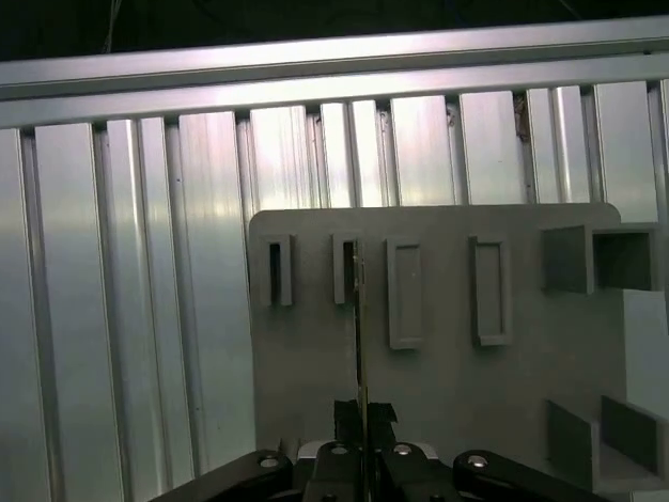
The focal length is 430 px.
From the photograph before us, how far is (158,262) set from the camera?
0.771 ft

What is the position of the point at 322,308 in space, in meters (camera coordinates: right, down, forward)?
(-0.007, 0.031, 0.227)

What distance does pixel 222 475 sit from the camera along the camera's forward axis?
98mm

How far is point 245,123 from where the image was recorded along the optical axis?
0.243 m

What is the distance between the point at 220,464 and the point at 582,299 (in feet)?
0.725

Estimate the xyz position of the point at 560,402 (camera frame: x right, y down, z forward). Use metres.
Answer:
(0.124, 0.083, 0.230)

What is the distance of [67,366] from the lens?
23.1cm

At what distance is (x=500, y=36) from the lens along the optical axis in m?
0.241

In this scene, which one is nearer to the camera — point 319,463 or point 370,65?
point 319,463

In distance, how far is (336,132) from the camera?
23.9 cm

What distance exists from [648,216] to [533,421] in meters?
0.135

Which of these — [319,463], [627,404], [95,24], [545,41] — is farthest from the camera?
[95,24]

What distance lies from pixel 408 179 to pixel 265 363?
128 mm

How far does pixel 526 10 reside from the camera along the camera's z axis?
3.582 ft

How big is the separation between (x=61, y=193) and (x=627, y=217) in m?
0.322

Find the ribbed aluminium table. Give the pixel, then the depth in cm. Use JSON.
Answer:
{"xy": [121, 293], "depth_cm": 23.4}

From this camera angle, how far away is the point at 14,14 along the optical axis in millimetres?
1036

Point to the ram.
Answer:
(359, 326)

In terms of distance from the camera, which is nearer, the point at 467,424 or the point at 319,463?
the point at 319,463
